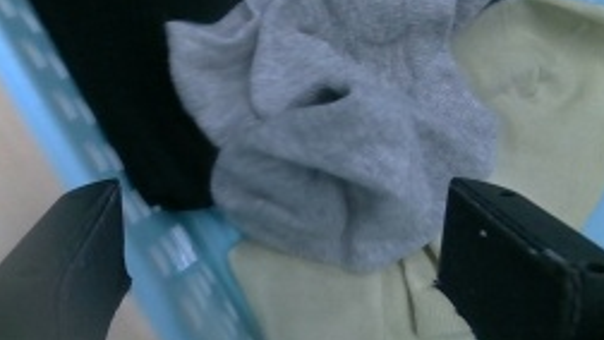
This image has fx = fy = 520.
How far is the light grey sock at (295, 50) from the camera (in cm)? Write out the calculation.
Real span ≈ 10.4 cm
Opposite edges: (168, 25), (467, 86)
Span in the image = √((467 - 168)² + (86 - 25)²) = 305 px
Distance = focal length · real span / span in the image = 520 · 10.4 / 305 = 17.7 cm
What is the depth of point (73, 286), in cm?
7.1
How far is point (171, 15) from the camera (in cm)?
18.6
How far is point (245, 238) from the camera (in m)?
0.192
